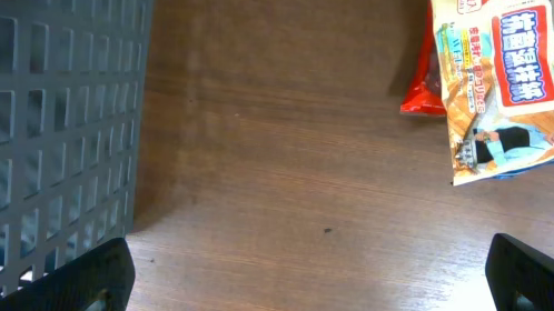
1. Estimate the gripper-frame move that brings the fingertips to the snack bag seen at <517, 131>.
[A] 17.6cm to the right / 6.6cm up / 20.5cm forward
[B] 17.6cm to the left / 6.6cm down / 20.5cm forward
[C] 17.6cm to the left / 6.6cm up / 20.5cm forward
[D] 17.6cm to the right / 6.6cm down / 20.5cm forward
[D]
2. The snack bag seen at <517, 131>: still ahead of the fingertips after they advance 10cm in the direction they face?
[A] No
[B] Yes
[B]
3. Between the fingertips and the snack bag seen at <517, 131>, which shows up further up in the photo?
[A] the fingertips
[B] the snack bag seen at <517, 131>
[B]
